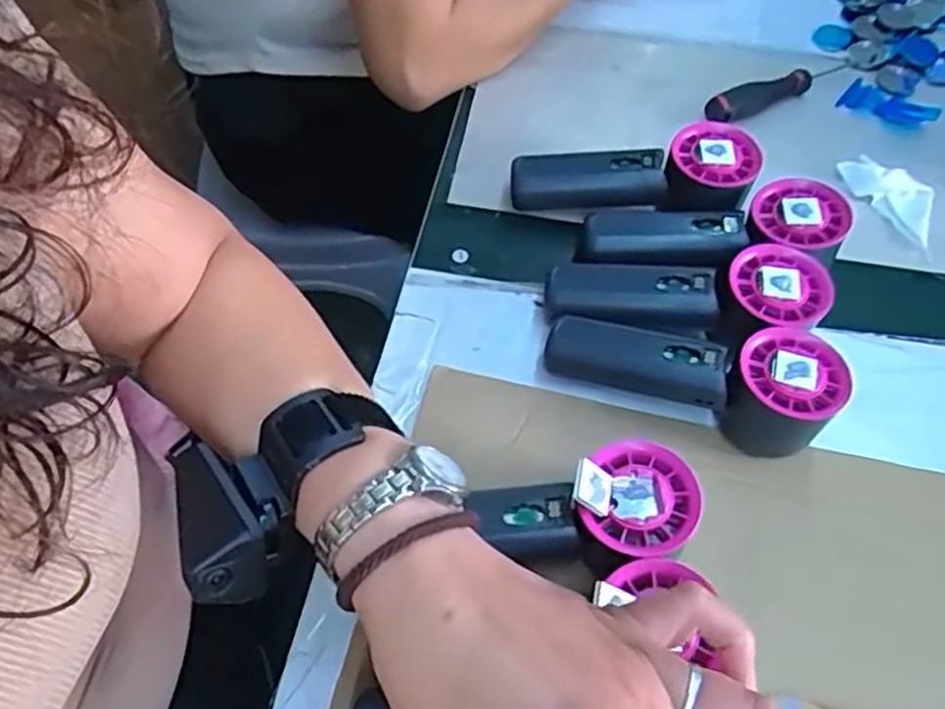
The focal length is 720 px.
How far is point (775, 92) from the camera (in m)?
0.546
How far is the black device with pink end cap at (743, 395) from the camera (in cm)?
40.9
